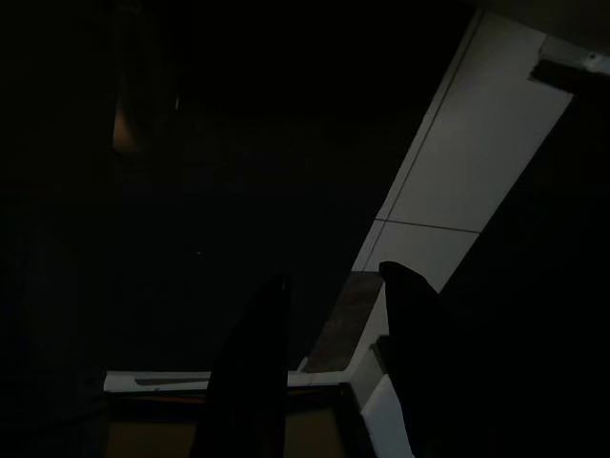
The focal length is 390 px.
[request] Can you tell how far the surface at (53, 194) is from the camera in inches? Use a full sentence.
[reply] The distance between the camera and the surface at (53, 194) comes out to 21.5 in.
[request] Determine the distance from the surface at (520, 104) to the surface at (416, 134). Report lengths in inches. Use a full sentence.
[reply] The straight-line distance between the surface at (520, 104) and the surface at (416, 134) is 7.3 in.
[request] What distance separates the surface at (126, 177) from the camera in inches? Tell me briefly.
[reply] The scene depth at the surface at (126, 177) is 21.8 in.
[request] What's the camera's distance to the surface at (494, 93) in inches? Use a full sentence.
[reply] The picture puts the surface at (494, 93) at a depth of 24.0 in.
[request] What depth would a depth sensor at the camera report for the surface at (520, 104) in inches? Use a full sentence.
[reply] The surface at (520, 104) appears at a camera distance of 24.8 in.
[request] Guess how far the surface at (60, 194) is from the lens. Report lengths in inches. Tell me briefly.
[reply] The surface at (60, 194) sits 21.6 in from the camera.
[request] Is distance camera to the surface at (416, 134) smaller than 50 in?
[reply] Yes.
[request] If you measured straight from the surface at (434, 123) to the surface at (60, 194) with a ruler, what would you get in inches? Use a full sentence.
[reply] The 3D distance between the surface at (434, 123) and the surface at (60, 194) comes to 22.5 in.
